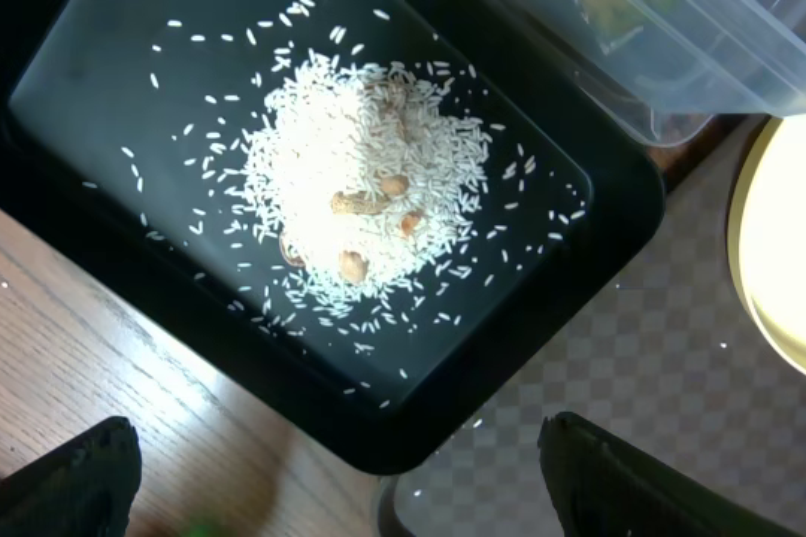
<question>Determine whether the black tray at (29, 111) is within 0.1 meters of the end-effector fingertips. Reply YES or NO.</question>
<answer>NO</answer>
